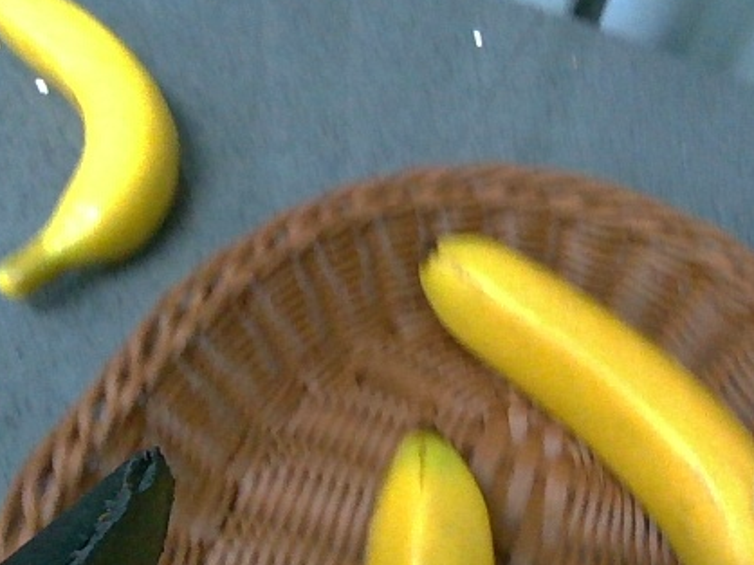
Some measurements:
Prompt: Where does the brown woven wicker basket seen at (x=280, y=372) sit laterally compared with the fingertips? Measure in cm. Roughly is fine. Write numbers in words.
Response: Left five centimetres.

Prompt: If we only count the gripper's forward direction, how far is the brown woven wicker basket from the fingertips? Measure in cm. Roughly is fine. Write numbers in words.
Response: Fourteen centimetres.

